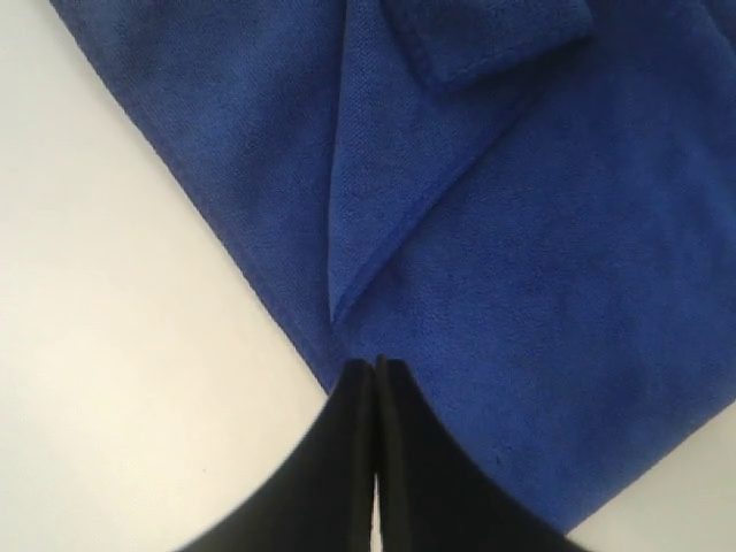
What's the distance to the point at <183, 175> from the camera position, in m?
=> Approximately 0.199 metres
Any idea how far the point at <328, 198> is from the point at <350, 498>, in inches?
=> Approximately 5.6 inches
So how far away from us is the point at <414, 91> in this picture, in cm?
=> Approximately 20.2 centimetres
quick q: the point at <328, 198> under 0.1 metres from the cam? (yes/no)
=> No
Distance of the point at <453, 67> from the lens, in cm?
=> Approximately 20.0 centimetres
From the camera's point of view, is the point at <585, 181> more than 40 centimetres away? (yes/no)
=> No
